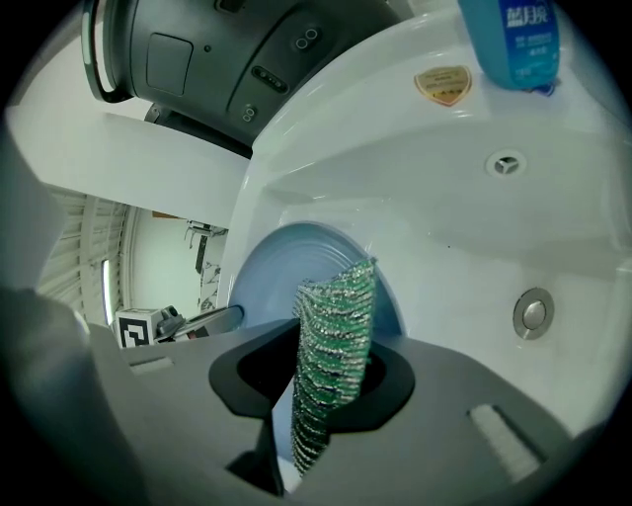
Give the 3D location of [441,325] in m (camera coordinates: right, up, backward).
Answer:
(0.140, -0.089, -0.127)

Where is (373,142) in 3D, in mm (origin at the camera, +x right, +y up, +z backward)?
(39, 71, -87)

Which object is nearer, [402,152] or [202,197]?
[402,152]

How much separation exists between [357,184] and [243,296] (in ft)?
0.733

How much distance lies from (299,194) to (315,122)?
3.88 inches

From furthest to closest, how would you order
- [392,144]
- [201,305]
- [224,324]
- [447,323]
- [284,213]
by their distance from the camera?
1. [201,305]
2. [284,213]
3. [224,324]
4. [447,323]
5. [392,144]

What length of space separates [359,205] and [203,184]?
0.453 meters

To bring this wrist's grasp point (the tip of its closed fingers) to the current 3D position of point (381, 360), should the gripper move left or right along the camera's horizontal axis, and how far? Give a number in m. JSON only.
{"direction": "right", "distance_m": 0.037}

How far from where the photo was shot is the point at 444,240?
12.9cm

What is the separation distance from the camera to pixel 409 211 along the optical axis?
130 mm

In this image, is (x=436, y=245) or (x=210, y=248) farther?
(x=210, y=248)

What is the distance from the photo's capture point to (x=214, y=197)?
1.275 feet

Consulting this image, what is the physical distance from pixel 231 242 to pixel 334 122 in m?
0.246

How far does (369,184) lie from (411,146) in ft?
0.179

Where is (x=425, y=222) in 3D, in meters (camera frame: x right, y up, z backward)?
(0.108, 0.024, -0.129)

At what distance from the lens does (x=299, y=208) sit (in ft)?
0.757

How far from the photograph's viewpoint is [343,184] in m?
0.145

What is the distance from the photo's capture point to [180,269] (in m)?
1.986

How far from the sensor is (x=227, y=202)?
0.415m

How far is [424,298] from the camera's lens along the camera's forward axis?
142mm

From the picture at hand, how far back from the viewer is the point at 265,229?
0.241m

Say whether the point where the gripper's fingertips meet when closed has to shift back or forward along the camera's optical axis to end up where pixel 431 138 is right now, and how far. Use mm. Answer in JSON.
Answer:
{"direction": "back", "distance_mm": 44}

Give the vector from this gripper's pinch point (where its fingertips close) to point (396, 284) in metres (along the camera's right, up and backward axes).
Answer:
(0.098, 0.010, -0.050)

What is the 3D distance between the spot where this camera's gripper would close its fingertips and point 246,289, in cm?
14.9

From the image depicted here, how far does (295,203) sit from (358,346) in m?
0.213

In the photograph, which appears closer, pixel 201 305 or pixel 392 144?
pixel 392 144

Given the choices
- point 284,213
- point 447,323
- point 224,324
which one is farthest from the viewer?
point 284,213
